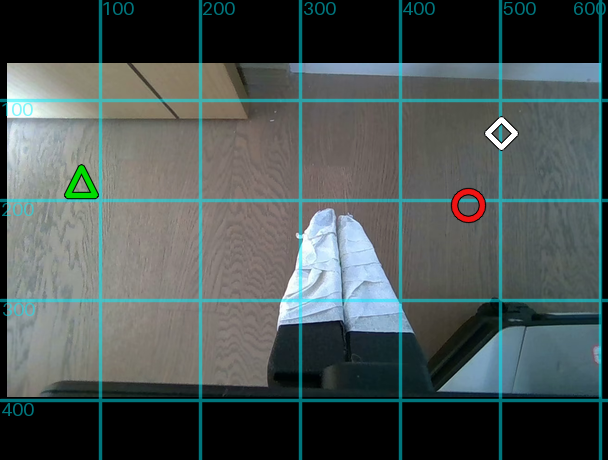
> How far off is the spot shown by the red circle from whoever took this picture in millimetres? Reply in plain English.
From the lens, the spot shown by the red circle is about 670 millimeters away.
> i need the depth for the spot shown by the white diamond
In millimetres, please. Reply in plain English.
The spot shown by the white diamond sits 690 millimeters from the camera.
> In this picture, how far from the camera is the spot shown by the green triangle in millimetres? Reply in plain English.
The distance between the lens and the spot shown by the green triangle is 691 millimeters.
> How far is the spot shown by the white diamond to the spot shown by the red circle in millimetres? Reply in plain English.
Measured point to point, the spot shown by the white diamond and the spot shown by the red circle are 192 millimeters apart.
